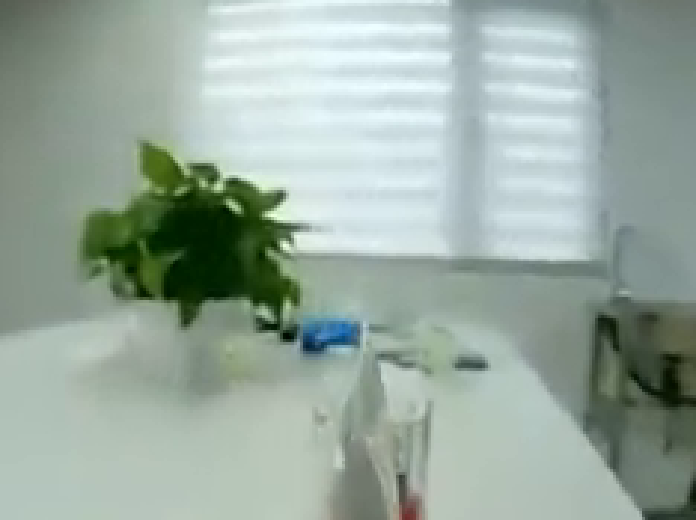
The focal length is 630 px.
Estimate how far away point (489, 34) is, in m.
2.289
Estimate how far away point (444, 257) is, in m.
2.362
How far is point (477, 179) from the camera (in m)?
2.338
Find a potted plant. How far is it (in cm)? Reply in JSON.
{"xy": [200, 248], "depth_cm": 91.5}
